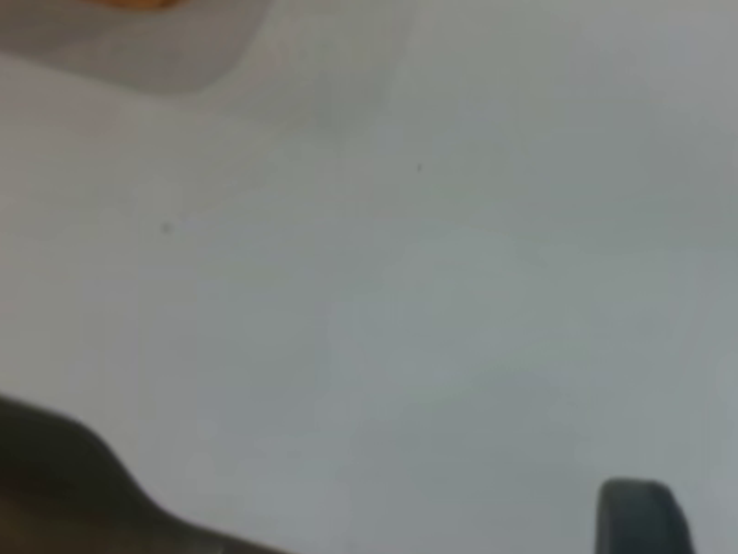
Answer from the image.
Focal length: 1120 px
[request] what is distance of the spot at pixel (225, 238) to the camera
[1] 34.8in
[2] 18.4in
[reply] 2
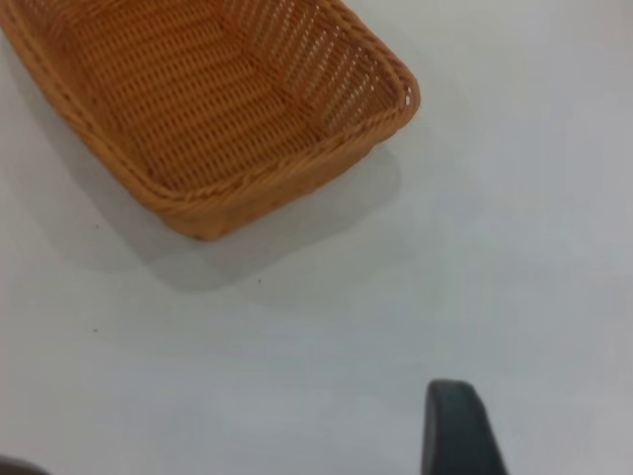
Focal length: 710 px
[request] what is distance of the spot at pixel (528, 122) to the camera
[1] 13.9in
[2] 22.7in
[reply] 2
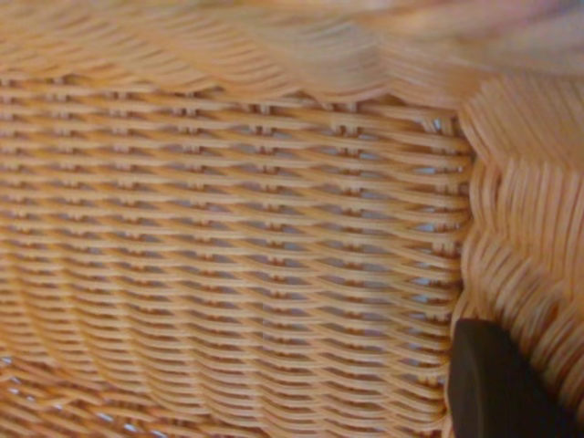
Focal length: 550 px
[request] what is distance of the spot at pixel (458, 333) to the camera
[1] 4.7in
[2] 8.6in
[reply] 1
